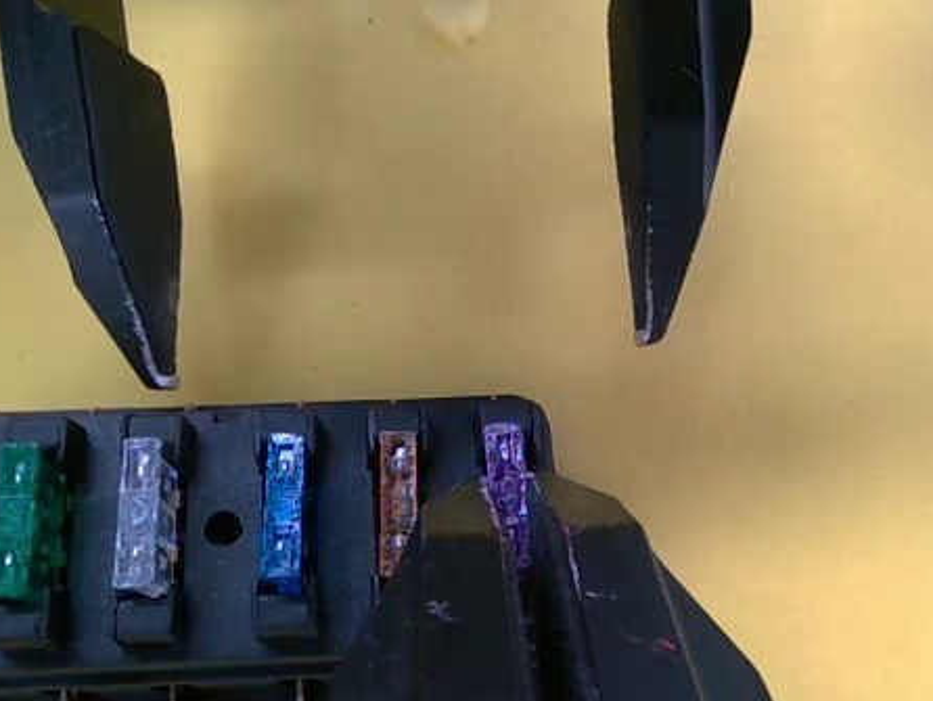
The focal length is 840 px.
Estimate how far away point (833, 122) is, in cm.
15.0
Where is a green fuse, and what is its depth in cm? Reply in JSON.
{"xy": [24, 568], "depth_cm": 9.8}
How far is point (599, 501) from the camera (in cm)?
9.0
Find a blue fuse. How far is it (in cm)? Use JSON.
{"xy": [283, 473], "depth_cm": 10.0}
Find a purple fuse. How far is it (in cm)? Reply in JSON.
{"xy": [503, 438], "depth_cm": 11.4}
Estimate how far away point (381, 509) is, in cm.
10.4
